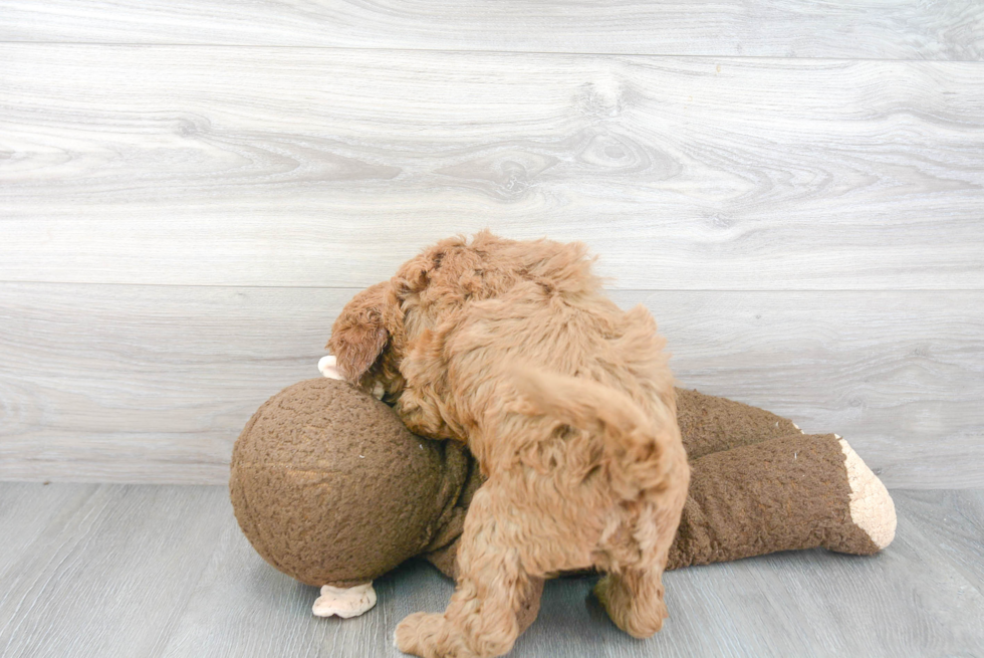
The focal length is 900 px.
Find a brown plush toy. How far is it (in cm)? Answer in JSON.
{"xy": [421, 488], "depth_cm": 58.1}
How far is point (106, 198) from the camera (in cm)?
69.4
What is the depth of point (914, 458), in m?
0.76
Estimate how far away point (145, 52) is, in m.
0.67
